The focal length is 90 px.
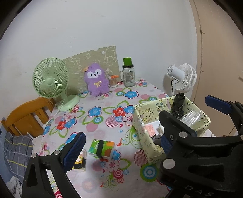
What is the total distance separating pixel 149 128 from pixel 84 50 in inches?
23.69

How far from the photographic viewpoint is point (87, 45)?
49.4 cm

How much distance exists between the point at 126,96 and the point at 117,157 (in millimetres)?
340

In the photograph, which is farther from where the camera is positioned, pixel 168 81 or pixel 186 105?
pixel 168 81

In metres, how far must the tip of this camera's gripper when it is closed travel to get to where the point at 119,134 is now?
0.197

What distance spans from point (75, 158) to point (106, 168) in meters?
0.187

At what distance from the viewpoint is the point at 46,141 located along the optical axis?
0.305 m

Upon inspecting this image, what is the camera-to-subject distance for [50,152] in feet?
0.842

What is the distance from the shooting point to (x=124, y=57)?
0.627m

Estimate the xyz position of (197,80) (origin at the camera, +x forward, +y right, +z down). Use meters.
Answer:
(0.912, 1.004, -0.347)

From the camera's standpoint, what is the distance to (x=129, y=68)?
540mm

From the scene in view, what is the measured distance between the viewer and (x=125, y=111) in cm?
41.2

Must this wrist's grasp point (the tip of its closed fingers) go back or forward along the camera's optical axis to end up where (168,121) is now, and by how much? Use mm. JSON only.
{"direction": "back", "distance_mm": 46}

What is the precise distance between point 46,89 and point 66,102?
0.600ft

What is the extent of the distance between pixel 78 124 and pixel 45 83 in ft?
0.866

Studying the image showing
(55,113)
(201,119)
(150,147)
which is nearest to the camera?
(150,147)

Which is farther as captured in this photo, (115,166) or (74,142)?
(115,166)

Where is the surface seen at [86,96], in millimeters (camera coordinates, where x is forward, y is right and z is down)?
(585, -238, -64)

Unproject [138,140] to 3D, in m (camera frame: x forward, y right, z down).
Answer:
(0.288, 0.053, 0.109)

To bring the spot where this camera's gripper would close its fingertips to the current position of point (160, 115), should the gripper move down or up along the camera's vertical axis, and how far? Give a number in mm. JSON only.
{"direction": "up", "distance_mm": 25}

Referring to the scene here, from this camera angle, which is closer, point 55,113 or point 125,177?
point 125,177

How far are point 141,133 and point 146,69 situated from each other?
65.6cm

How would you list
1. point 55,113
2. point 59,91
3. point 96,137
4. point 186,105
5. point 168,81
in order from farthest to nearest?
1. point 168,81
2. point 55,113
3. point 59,91
4. point 96,137
5. point 186,105

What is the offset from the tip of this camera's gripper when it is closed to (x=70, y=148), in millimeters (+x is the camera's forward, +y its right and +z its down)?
(-56, -51, 6)

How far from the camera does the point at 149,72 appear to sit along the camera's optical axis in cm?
75.9

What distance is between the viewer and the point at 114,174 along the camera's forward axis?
0.205 metres

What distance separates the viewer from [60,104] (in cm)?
51.8
